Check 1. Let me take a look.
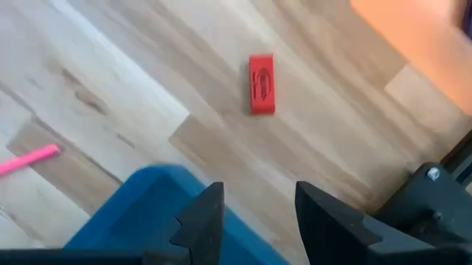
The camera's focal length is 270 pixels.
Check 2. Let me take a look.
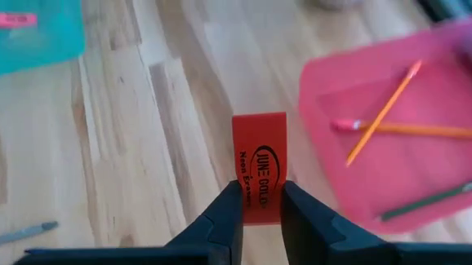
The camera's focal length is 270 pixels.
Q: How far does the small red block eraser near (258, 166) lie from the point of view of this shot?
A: 9.9 centimeters
